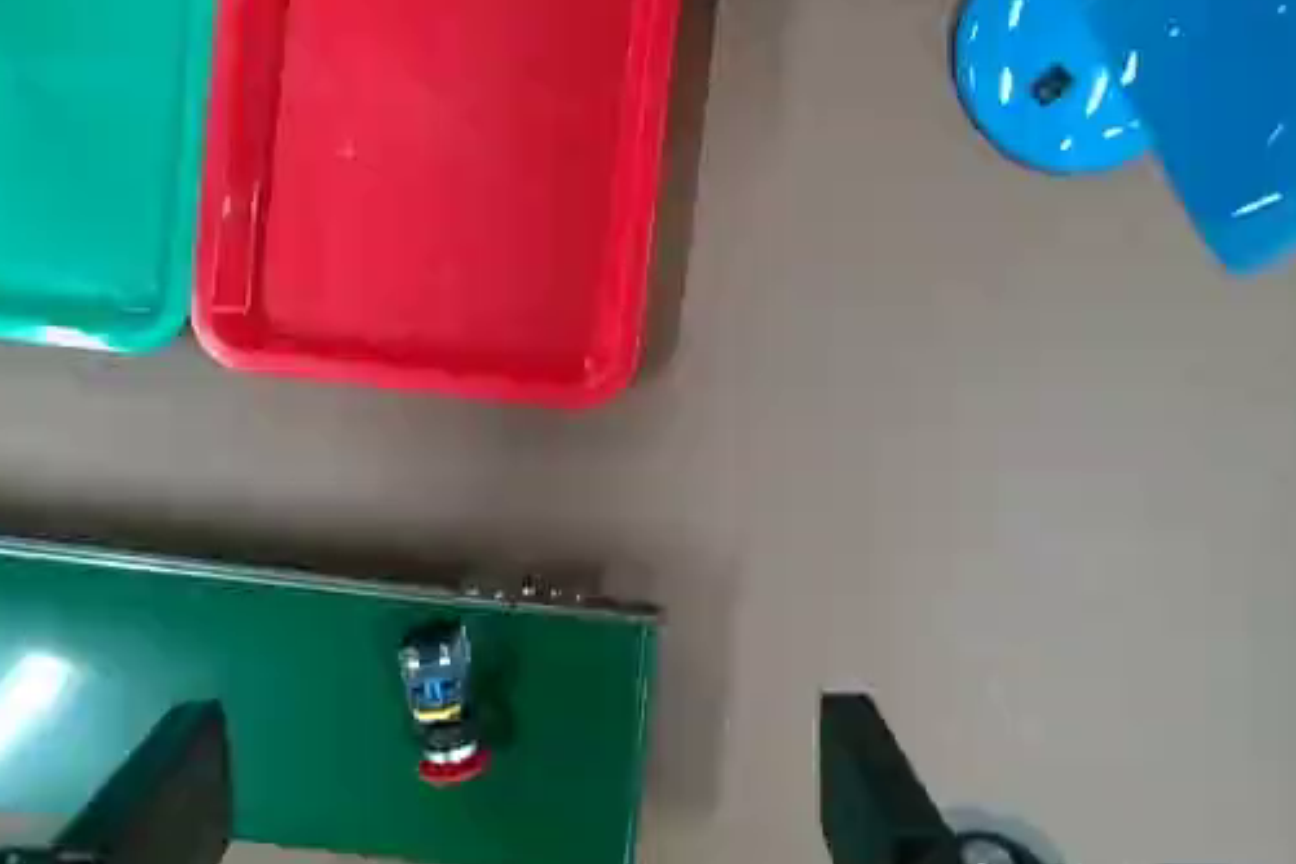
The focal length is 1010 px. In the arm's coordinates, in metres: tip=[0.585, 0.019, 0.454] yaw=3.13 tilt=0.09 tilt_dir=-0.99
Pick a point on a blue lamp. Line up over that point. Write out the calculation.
Blue lamp: pixel (1248, 60)
Spot straight below the gripper: (614, 409)
Error right in the image ≈ 0.193 m
Error up in the image ≈ 0.130 m
Image right, in the arm's axes = (cos(yaw), sin(yaw)) = (cos(3.13), sin(3.13)) = (-1.000, 0.012)
Image up, in the arm's axes = (-sin(yaw), cos(yaw)) = (-0.012, -1.000)
Move = error right × image right + error up × image up = 0.193 × (-1.000, 0.012) + 0.130 × (-0.012, -1.000) = (-0.195, -0.128) m
New position = tip + move = (0.585, 0.019) + (-0.195, -0.128) = (0.390, -0.109) m
Length of the move = √((-0.195)² + (-0.128)²) = 0.233 m
Lined up already (within 0.02 m)? 0.233 ≥ 0.02, so no
